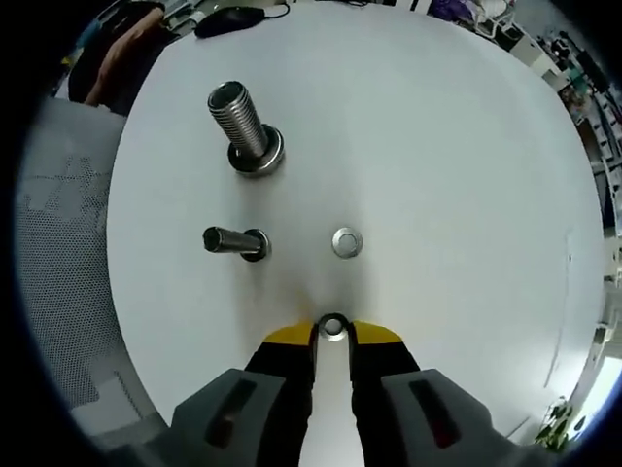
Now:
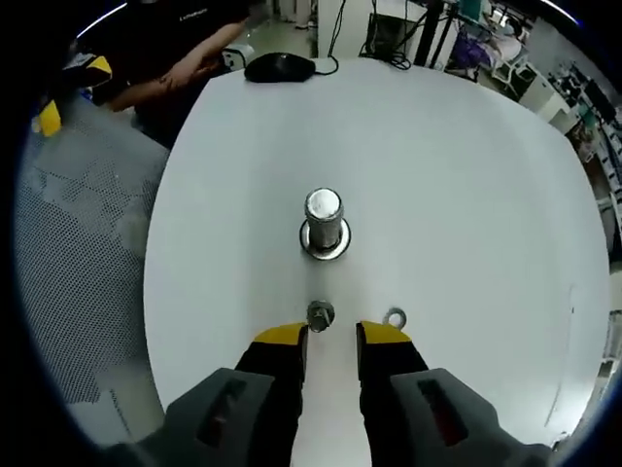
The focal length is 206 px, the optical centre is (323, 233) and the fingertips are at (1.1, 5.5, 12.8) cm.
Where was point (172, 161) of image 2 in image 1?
[127, 126]
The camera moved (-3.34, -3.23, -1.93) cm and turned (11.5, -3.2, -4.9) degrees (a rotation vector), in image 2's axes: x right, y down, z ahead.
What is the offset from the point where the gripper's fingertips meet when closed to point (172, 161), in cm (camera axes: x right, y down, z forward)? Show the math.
In image 1: (127, 126)
Lens distortion: too large to triangulate
Depth by eye ≈ 19.6 cm
Right of the camera ≈ -19.1 cm
Down from the camera ≈ -9.2 cm
From the fingertips = (right, down, depth) - fingertips = (-19.1, -9.2, 19.6) - (1.1, 5.5, 12.8) = (-20.2, -14.7, 6.8) cm
Between the fingers? no
